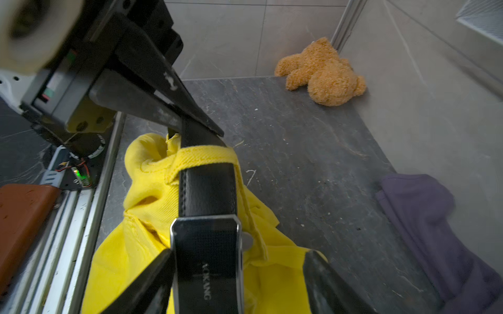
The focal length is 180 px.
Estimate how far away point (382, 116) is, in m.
0.499
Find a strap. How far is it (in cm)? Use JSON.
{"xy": [207, 196], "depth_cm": 10.5}
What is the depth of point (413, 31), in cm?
41.2
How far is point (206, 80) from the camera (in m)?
0.599
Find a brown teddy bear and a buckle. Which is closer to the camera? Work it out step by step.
Brown teddy bear: at (317, 68), depth ≈ 52.6 cm
Buckle: at (207, 249), depth ≈ 9.8 cm
Depths: 9.8 < 52.6
Answer: buckle
